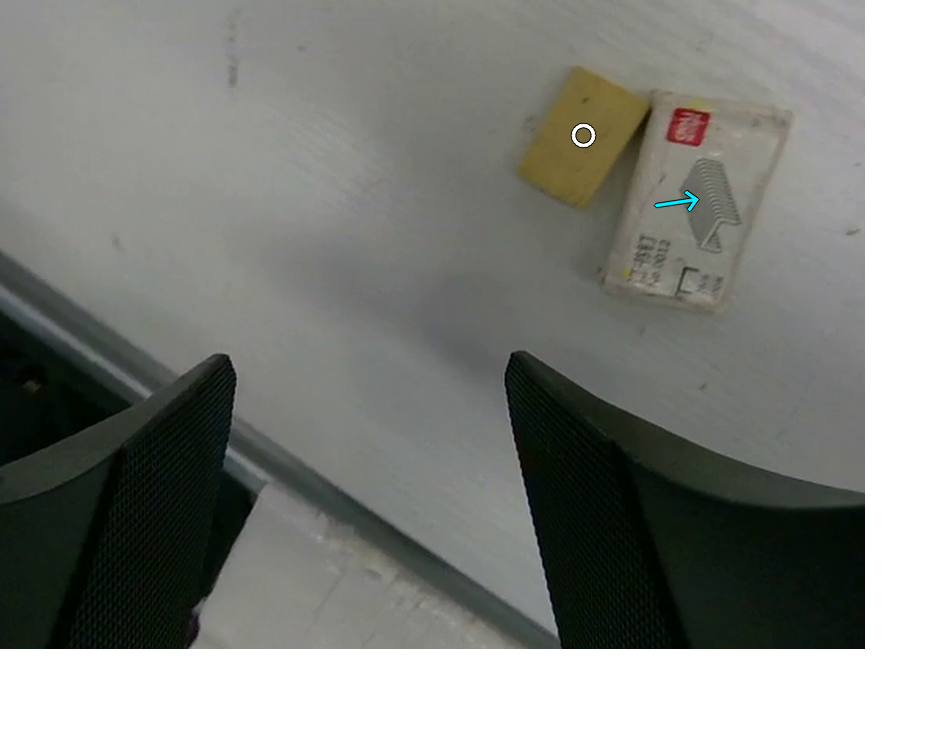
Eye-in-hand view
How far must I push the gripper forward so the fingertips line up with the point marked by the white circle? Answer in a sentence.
The approach depth from the fingertips to the point marked by the white circle is about 50 millimeters.
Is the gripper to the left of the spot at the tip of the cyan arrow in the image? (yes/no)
Yes.
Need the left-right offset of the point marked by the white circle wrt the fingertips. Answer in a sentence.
The left-right offset of the point marked by the white circle with respect to the end effector is 56 millimeters to the right.
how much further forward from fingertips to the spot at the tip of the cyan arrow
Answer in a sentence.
The spot at the tip of the cyan arrow lies ahead of the gripper tips, along the gripper axis, by 32 millimeters.
